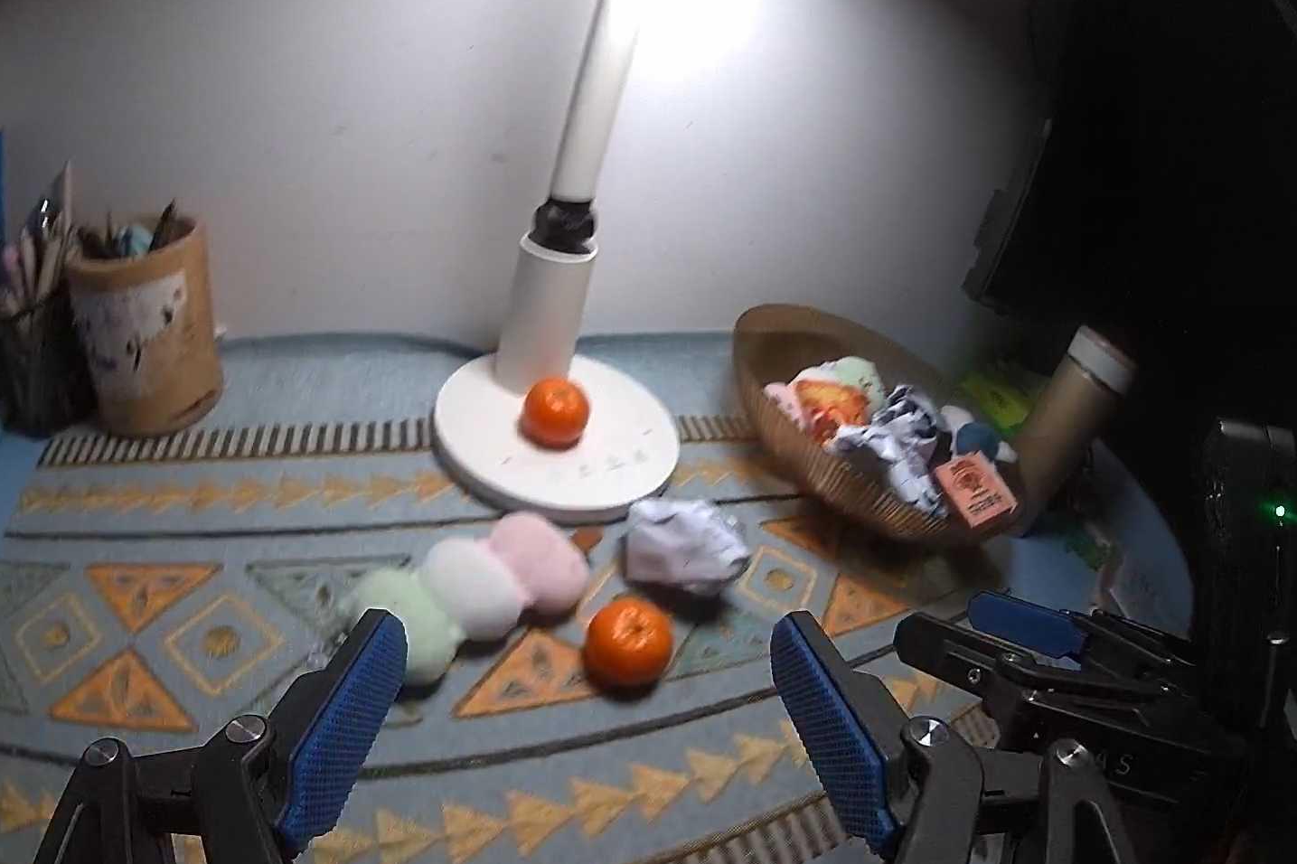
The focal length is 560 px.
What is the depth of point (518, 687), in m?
0.230
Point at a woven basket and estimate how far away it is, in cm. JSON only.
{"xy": [777, 339], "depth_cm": 46.0}
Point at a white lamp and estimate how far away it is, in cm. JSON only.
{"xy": [626, 454], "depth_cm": 33.9}
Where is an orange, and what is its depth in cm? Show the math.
Pixel: (632, 637)
Edges: (623, 685), (634, 597)
Size in the image = sqrt((634 - 623)^2 + (685 - 597)^2) = 89 px
Actual size ≈ 3.9 cm
Depth = focal length * actual size / size in the image = 560 * 3.9 / 89 = 24.5 cm
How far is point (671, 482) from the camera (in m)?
0.356
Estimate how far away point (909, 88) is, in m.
0.334
